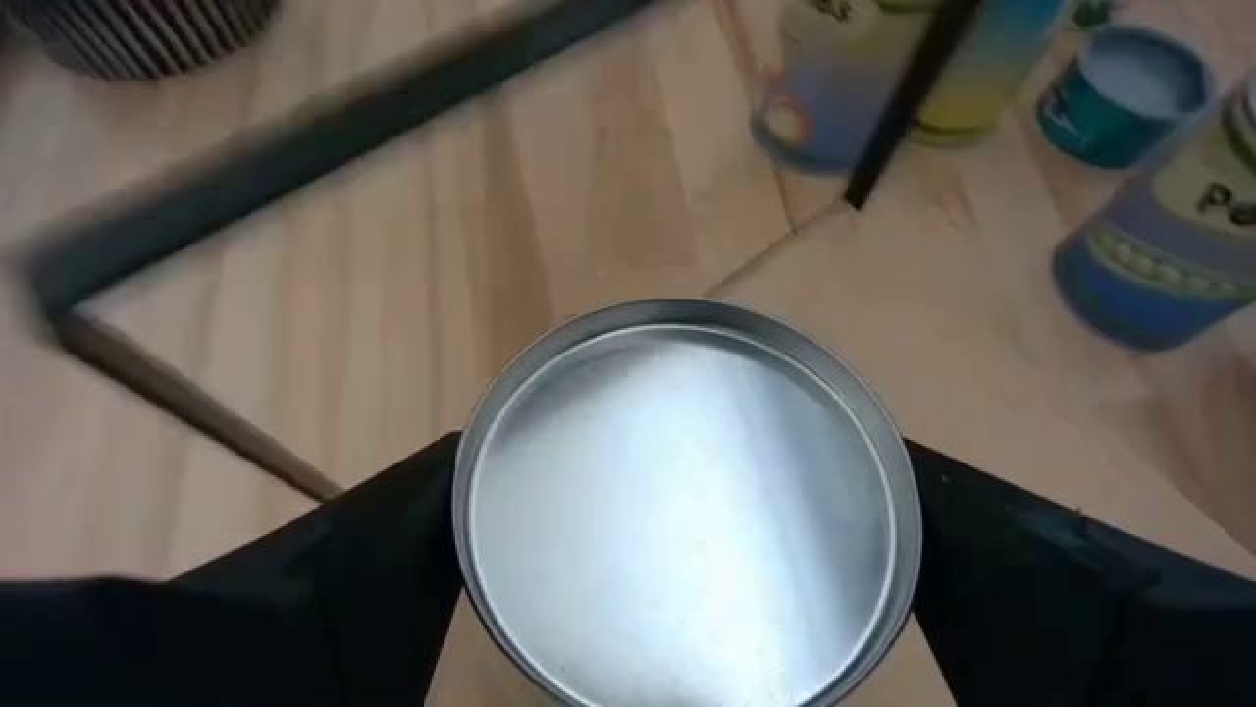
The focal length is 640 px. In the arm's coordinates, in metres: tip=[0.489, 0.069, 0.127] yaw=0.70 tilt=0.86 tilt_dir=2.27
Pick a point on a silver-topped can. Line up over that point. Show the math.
Silver-topped can: at (687, 499)
Spot straight below the gripper: (690, 470)
Offset right in the picture ≈ -0.002 m
Offset up in the picture ≈ -0.010 m
Picture right, in the arm's axes = (cos(yaw), sin(yaw)) = (cos(0.70), sin(0.70)) = (0.765, 0.644)
Picture up, in the arm's axes = (-sin(yaw), cos(yaw)) = (-0.644, 0.765)
Move = offset right × picture right + offset up × picture up = -0.002 × (0.765, 0.644) + (-0.010) × (-0.644, 0.765) = (0.005, -0.009) m
Goal = tip + move = (0.489, 0.069) + (0.005, -0.009) = (0.494, 0.060) m
Length of the move = √(0.005² + (-0.009)²) = 0.010 m
Lined up before moving (within 0.02 m)? 0.010 < 0.02, so yes
